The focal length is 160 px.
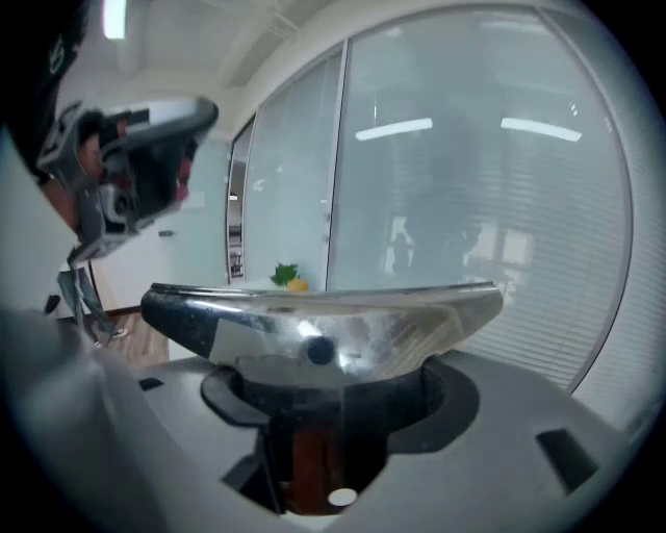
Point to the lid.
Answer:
[344,313]

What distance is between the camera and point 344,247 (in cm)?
66.2

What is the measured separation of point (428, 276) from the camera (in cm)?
46.1

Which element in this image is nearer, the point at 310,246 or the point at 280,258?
the point at 310,246

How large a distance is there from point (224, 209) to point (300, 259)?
1.97 meters

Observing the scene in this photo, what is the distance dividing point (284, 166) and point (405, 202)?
83.0 centimetres

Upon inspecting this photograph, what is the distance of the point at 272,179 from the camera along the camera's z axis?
1.02m

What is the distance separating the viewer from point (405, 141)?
0.44 m

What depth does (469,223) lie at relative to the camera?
36.4 cm

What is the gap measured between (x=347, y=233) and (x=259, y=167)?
109.8 cm

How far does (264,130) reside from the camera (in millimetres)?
1086

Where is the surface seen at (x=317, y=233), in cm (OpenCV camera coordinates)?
(-7.9, -14.6, 76.2)

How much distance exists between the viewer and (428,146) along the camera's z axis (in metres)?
0.40

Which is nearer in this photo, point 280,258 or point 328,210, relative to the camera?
point 328,210

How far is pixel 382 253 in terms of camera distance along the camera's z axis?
55.7 cm

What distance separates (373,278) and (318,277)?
0.982 ft

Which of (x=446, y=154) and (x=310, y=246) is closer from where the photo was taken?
(x=446, y=154)

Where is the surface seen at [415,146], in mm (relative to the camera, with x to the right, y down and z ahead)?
(277, -397, 425)
